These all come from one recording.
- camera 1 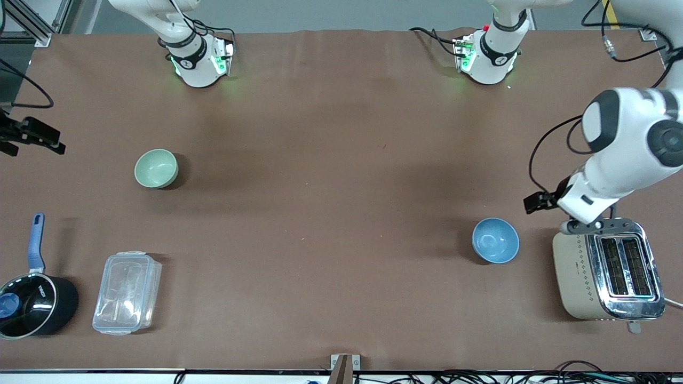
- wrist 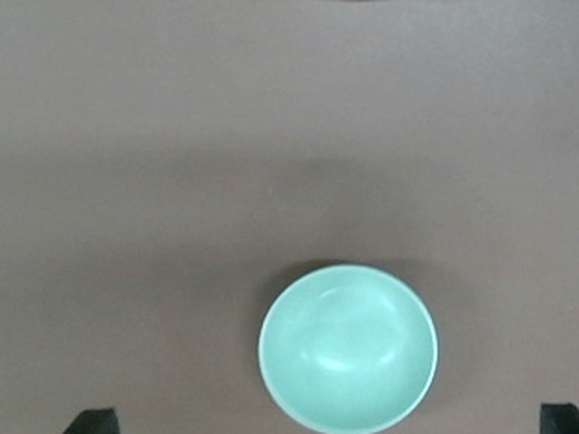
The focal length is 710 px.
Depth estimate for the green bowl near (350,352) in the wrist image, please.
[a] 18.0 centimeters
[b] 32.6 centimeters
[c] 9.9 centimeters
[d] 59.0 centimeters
[d]
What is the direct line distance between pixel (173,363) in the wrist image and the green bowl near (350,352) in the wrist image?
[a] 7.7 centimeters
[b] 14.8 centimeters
[b]
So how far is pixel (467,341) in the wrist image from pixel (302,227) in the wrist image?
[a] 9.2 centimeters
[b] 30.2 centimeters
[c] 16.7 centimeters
[c]
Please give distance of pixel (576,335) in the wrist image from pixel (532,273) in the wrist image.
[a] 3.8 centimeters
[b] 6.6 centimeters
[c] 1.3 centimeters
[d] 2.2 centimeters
[b]
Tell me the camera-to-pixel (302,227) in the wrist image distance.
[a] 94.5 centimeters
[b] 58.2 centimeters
[b]
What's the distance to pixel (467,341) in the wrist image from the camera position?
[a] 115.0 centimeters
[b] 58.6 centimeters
[b]
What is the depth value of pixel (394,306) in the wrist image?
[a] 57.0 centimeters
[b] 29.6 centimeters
[a]
